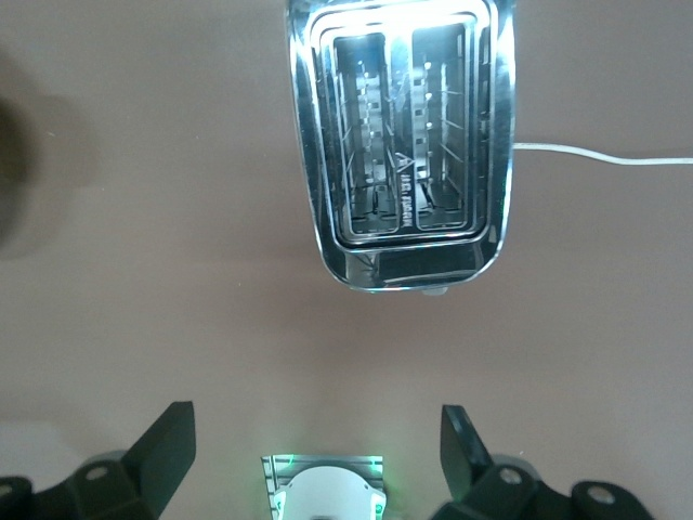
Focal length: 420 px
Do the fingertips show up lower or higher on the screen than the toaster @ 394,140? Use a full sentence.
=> The fingertips are lower in the photo.
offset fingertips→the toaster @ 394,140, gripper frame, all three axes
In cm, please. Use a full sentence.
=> The end effector reaches the toaster @ 394,140 with its fingertips after moving 4.5 centimeters right, 13.0 centimeters up and 15.2 centimeters forward.
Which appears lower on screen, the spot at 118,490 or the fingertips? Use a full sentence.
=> The spot at 118,490 is lower in the 2D image.
